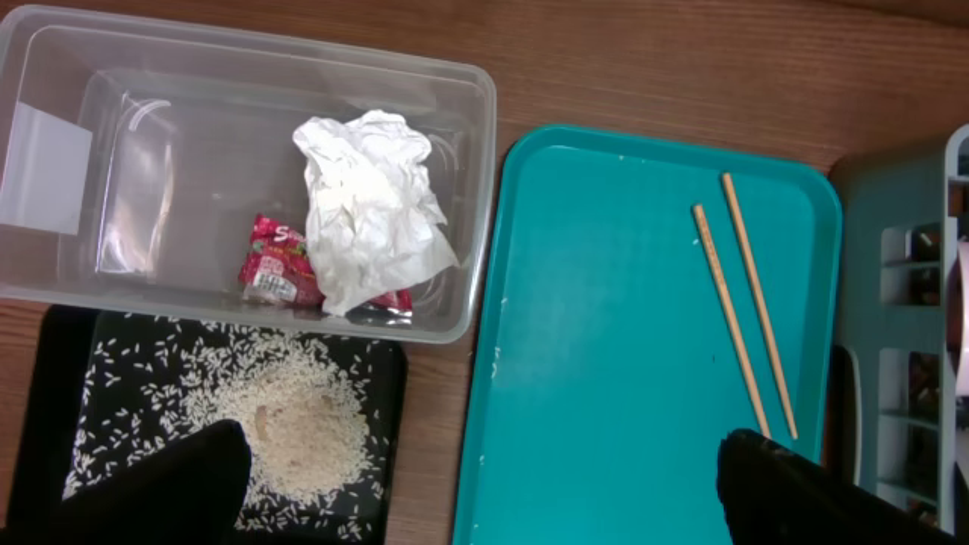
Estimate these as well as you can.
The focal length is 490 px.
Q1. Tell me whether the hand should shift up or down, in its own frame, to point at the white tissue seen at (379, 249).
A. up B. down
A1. B.

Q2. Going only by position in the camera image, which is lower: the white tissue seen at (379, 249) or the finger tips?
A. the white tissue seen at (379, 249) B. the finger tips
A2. B.

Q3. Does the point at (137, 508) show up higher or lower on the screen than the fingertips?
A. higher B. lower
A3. B.

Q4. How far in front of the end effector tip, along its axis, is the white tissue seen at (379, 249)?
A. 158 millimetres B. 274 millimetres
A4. B.

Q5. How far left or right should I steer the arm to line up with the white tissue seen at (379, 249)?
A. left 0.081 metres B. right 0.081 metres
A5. A.

